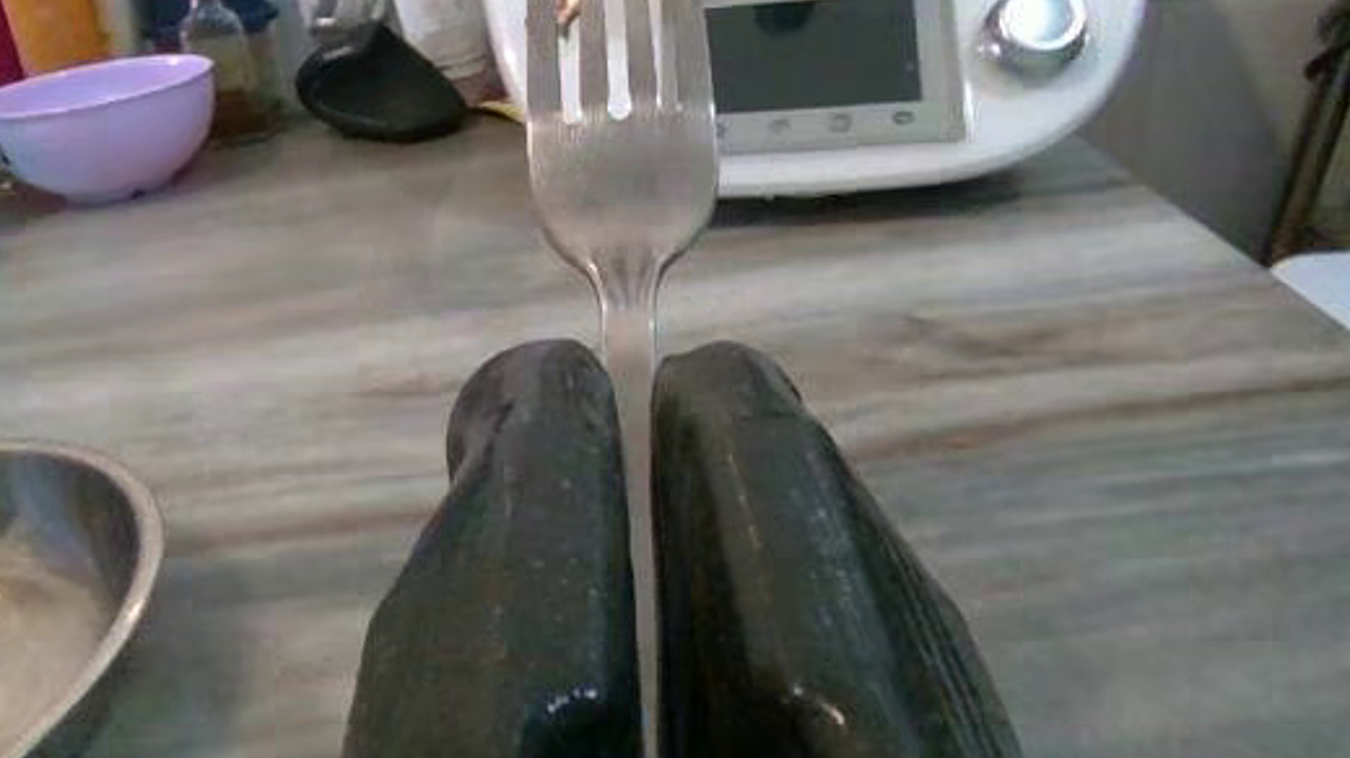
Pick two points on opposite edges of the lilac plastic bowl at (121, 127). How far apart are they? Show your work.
Actual size ≈ 11.5 cm
Opposite edges: (2, 155), (212, 107)
Apparent size = √((212 - 2)² + (155 - 107)²) = 215 px
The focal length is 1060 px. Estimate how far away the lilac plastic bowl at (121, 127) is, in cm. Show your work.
Distance from the camera = focal length × actual size / apparent size = 1060 × 11.5 / 215 = 56.7 cm
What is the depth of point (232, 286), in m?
0.46
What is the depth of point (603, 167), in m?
0.13
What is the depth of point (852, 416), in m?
0.30
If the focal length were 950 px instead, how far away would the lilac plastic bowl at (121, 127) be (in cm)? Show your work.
Distance from the camera = focal length × actual size / apparent size = 950 × 11.5 / 215 = 50.8 cm
